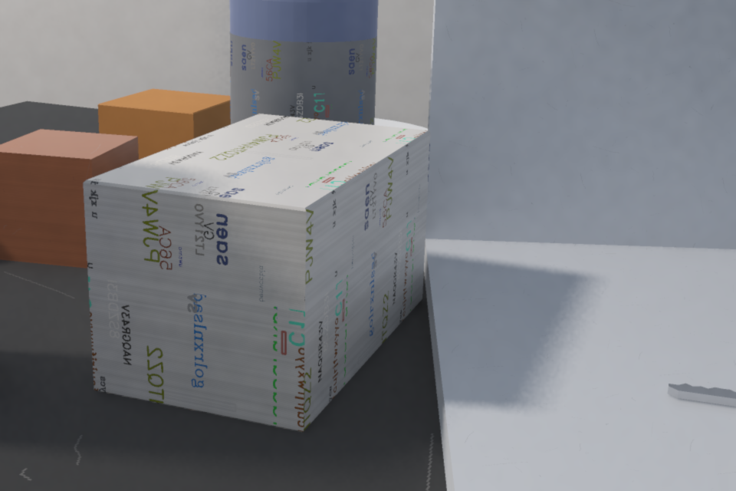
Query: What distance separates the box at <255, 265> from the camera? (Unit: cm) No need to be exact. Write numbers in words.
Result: Thirty-one centimetres.
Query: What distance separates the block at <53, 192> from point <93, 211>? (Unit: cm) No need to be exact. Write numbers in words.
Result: Fourteen centimetres.
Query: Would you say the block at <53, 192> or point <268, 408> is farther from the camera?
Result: The block at <53, 192>.
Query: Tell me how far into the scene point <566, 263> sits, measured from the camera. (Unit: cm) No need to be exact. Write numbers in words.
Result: Forty-five centimetres.
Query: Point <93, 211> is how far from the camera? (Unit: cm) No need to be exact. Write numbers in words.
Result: Thirty-three centimetres.
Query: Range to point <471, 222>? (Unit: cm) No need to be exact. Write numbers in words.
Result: Forty-seven centimetres.
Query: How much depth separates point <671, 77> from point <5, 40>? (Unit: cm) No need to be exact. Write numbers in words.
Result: Two hundred eighteen centimetres.
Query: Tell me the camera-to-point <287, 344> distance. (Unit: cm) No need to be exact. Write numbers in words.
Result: Thirty-two centimetres.
